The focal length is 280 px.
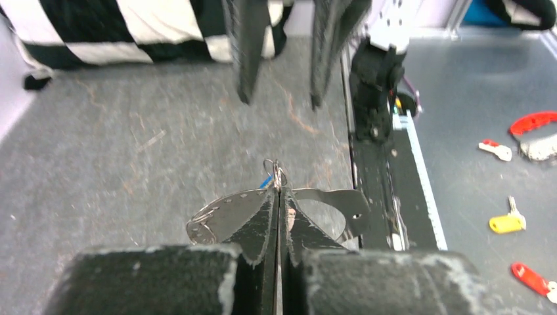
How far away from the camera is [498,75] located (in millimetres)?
641

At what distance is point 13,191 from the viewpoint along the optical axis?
50.6 cm

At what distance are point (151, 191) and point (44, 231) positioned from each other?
174 millimetres

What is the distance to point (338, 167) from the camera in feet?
1.691

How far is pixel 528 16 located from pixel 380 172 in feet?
1.839

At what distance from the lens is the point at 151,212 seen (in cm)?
47.4

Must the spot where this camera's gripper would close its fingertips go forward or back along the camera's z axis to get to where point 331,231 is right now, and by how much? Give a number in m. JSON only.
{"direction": "forward", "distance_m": 0.297}

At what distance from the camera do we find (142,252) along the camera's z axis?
0.034m

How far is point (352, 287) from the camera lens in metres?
0.031

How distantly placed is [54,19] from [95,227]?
1.432 ft

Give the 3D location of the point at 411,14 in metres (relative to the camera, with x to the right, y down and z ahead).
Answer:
(0.196, -0.220, 0.428)

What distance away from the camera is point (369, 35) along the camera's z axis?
46.7 cm

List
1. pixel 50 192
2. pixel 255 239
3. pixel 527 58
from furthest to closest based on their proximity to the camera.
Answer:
pixel 527 58
pixel 50 192
pixel 255 239

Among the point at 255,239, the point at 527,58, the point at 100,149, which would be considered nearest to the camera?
the point at 255,239

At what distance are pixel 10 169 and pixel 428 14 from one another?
1.005 m

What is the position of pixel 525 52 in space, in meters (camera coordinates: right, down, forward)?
(0.591, -0.258, 0.687)

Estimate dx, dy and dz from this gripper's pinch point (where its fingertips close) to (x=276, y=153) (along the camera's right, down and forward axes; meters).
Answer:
(-0.011, -0.027, 0.387)

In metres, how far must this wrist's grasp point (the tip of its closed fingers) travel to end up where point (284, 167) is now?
0.368

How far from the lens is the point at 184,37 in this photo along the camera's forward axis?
0.606 metres

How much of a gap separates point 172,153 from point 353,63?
37.6 centimetres

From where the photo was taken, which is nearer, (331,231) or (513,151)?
(331,231)

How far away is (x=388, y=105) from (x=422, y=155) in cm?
11.9

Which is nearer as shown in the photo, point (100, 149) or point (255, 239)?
point (255, 239)

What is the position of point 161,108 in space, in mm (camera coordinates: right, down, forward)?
(-265, -108, 616)

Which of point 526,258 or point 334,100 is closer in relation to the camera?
point 526,258

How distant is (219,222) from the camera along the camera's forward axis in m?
0.174

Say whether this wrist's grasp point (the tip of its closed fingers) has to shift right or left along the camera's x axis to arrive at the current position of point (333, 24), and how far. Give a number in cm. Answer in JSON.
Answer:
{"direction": "right", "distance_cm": 2.4}
